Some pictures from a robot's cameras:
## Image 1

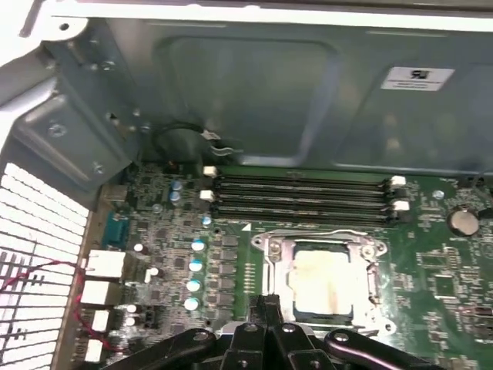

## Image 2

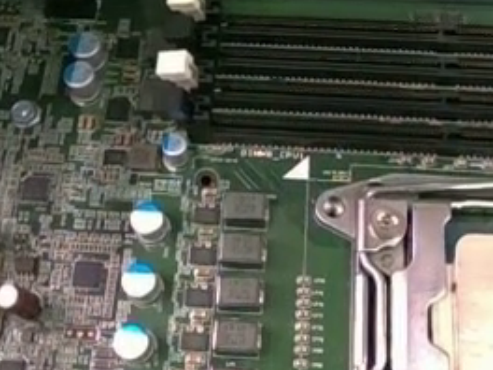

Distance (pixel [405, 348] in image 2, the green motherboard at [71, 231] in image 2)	9 cm
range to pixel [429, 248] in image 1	24 cm
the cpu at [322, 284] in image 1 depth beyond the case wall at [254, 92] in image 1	4 cm
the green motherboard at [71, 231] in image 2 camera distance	19 cm
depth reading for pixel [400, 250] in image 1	23 cm
